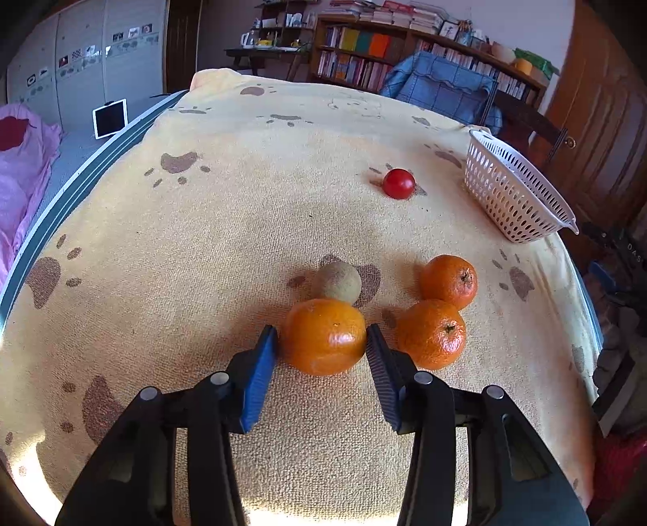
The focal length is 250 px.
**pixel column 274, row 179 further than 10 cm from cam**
Yes

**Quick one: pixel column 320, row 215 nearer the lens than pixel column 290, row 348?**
No

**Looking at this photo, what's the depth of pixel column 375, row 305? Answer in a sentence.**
The depth of pixel column 375, row 305 is 15.2 cm.

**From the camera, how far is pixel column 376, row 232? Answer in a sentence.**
The camera's distance to pixel column 376, row 232 comes out to 19.1 cm.

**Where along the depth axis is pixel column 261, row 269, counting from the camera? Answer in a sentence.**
The camera is separated from pixel column 261, row 269 by 15.2 cm.

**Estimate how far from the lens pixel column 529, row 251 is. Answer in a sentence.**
The camera is separated from pixel column 529, row 251 by 23.4 cm.

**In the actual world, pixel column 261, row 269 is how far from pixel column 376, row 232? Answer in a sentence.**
The distance from pixel column 261, row 269 to pixel column 376, row 232 is 9.3 cm.

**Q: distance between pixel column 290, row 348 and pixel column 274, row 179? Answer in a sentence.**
The vector from pixel column 290, row 348 to pixel column 274, row 179 has a length of 15.5 cm.

